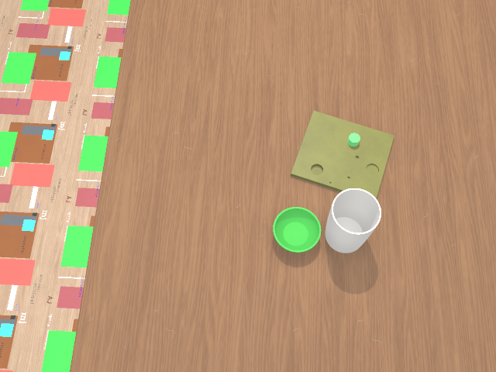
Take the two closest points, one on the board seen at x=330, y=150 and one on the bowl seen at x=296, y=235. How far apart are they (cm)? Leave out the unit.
7
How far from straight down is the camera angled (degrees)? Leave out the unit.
24
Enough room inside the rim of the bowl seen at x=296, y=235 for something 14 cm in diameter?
no
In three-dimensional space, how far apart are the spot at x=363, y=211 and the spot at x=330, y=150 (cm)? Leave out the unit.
16
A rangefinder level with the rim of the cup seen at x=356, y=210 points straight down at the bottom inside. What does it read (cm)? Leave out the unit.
12
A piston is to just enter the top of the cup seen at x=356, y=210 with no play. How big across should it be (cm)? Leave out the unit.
8
